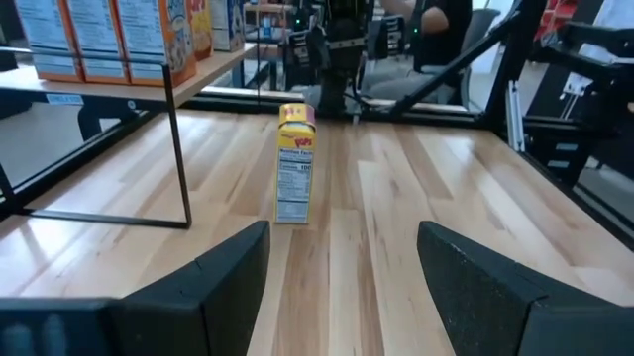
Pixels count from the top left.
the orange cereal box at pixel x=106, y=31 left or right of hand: Left
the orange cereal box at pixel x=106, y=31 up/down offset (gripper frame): Up 3 in
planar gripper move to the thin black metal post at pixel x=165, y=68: Left 6 in, up 2 in
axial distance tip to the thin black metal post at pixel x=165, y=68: 8 in
